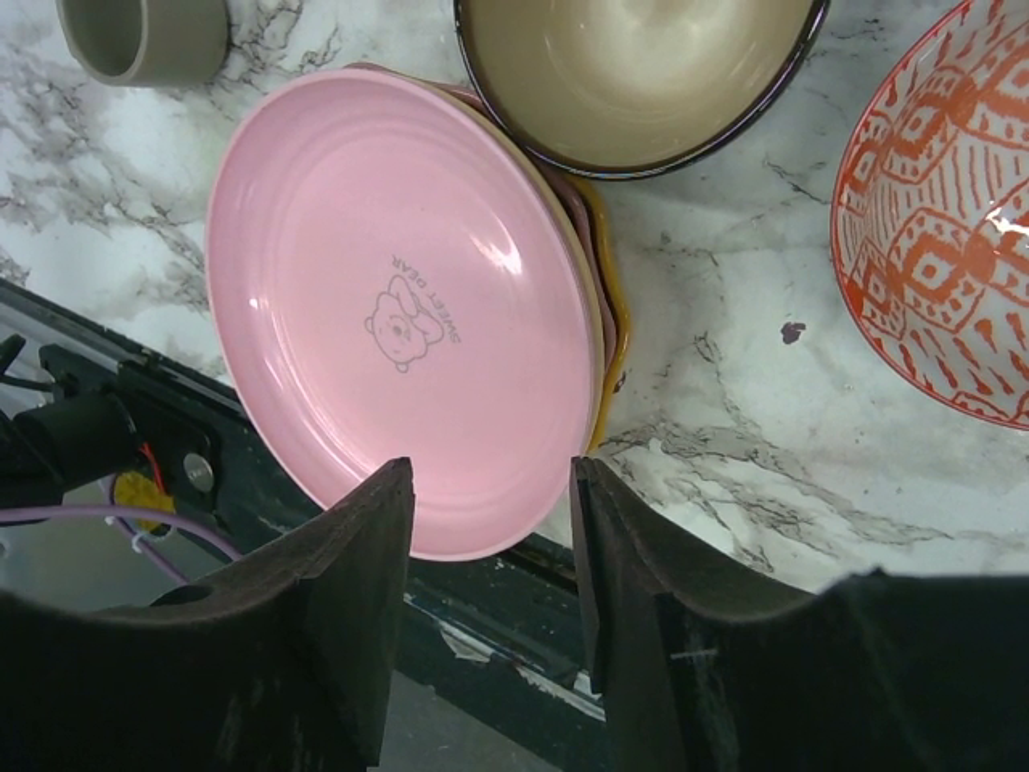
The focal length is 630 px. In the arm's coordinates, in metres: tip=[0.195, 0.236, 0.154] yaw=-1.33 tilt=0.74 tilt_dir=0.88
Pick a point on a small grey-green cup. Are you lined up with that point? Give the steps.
Small grey-green cup: pixel (126, 41)
Going straight down, the gripper lands at: (612, 386)
Error right in the picture ≈ -0.272 m
Error up in the picture ≈ 0.144 m
Picture right, in the arm's axes = (cos(yaw), sin(yaw)) = (cos(-1.33), sin(-1.33)) = (0.238, -0.971)
Picture up, in the arm's axes = (-sin(yaw), cos(yaw)) = (0.971, 0.238)
Move = error right × picture right + error up × picture up = -0.272 × (0.238, -0.971) + 0.144 × (0.971, 0.238) = (0.075, 0.298) m
Target = tip + move = (0.195, 0.236) + (0.075, 0.298) = (0.270, 0.534) m
Distance to move = √(0.075² + 0.298²) = 0.307 m
Lined up (within 0.02 m)? 0.307 ≥ 0.02, so no
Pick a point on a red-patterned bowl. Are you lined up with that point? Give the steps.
Red-patterned bowl: pixel (930, 201)
Going straight down, the gripper lands at: (612, 386)
Error right in the picture ≈ 0.088 m
Error up in the picture ≈ 0.059 m
Picture right, in the arm's axes = (cos(yaw), sin(yaw)) = (cos(-1.33), sin(-1.33)) = (0.238, -0.971)
Picture up, in the arm's axes = (-sin(yaw), cos(yaw)) = (0.971, 0.238)
Move = error right × picture right + error up × picture up = 0.088 × (0.238, -0.971) + 0.059 × (0.971, 0.238) = (0.078, -0.071) m
Target = tip + move = (0.195, 0.236) + (0.078, -0.071) = (0.273, 0.165) m
Distance to move = √(0.078² + (-0.071)²) = 0.105 m
Lined up (within 0.02 m)? 0.105 ≥ 0.02, so no
